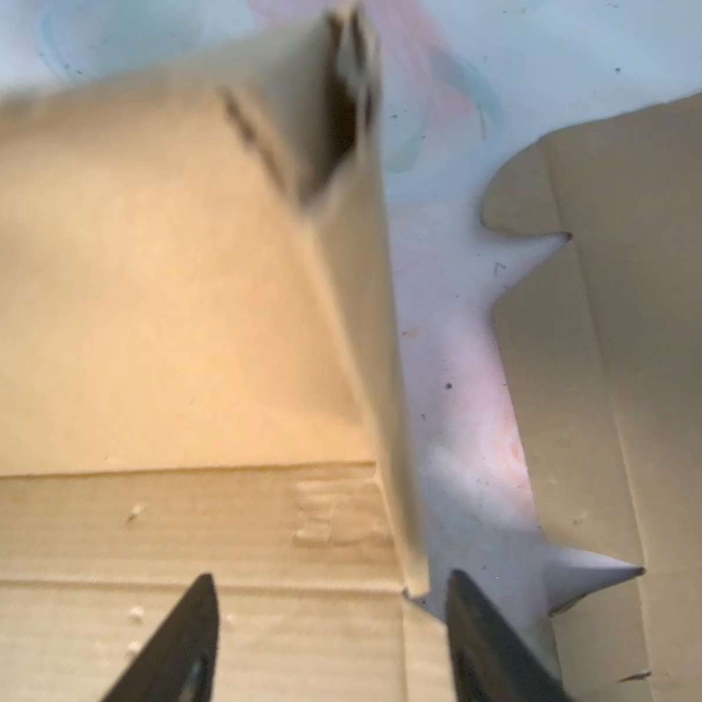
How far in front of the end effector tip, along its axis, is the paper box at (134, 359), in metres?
Around 0.063 m forward.
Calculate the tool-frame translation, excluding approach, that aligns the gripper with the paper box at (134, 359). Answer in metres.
Go 0.065 m left and 0.027 m up.
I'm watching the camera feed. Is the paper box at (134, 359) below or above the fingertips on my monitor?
The paper box at (134, 359) appears above the fingertips in the 2D image.
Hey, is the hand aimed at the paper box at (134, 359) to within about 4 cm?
No.
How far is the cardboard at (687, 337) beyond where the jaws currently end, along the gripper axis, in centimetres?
Approximately 11.6 cm.
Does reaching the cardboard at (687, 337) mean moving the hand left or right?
I'd say right.
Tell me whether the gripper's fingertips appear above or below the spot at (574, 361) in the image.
In the image, the gripper's fingertips are below the spot at (574, 361).
